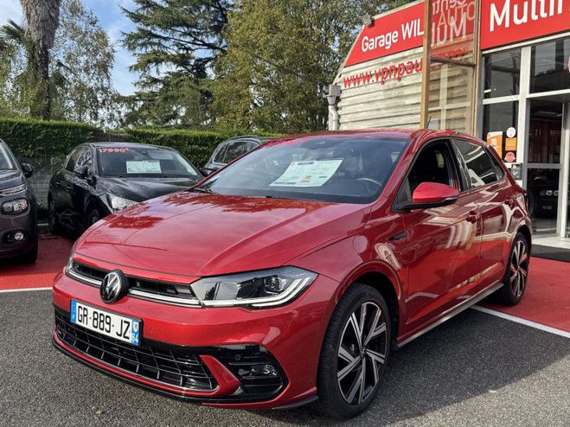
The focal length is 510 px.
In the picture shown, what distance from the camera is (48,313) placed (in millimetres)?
4367

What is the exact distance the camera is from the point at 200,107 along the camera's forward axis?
97.4 ft

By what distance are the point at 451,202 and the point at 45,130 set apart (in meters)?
11.0

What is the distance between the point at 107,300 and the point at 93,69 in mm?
24786

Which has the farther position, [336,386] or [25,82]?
[25,82]

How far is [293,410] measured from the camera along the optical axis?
2.68 metres

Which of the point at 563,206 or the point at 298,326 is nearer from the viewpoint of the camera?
the point at 298,326

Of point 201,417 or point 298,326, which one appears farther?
point 201,417

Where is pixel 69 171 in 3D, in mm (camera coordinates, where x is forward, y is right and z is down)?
(8031, -3385, -659)

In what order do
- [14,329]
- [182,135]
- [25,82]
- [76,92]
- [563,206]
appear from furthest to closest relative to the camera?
[76,92] → [25,82] → [182,135] → [563,206] → [14,329]

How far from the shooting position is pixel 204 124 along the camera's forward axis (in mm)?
29719

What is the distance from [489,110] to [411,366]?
6.96 m

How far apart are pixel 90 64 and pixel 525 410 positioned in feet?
83.4

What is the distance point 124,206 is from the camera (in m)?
6.20

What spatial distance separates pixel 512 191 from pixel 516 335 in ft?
4.48

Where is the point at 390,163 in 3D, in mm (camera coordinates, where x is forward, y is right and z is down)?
(3262, 674, -317)

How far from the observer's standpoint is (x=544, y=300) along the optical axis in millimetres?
5027

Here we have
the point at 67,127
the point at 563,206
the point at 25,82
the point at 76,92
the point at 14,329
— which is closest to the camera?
the point at 14,329

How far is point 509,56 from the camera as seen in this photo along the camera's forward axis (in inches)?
338

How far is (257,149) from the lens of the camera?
4242mm

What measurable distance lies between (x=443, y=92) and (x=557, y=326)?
18.9ft

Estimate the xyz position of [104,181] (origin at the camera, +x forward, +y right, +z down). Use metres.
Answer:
(6.73, -2.38, -0.42)

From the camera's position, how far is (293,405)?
2264mm
